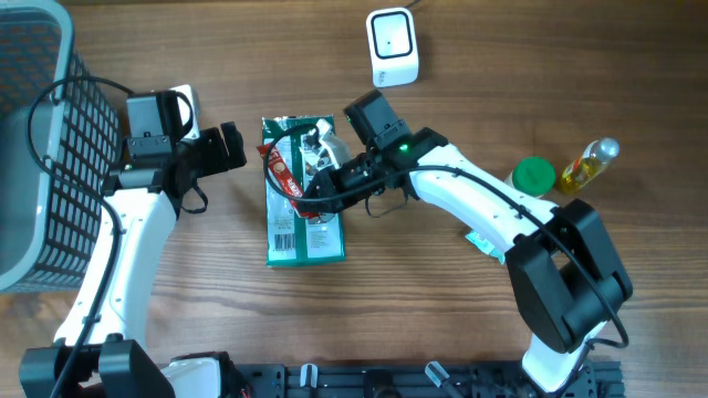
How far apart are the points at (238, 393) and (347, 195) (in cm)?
33.0
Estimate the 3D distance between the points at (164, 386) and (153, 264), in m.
0.121
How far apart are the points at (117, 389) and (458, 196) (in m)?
0.369
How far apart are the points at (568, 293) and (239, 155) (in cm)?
48.8
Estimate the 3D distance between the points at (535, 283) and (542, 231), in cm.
5.3
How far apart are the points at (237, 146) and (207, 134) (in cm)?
4.7
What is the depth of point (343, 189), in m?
0.728
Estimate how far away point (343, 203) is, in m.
0.712
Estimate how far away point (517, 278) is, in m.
0.472
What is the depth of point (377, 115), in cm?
66.3
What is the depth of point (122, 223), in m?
0.504
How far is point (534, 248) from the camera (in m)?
0.455
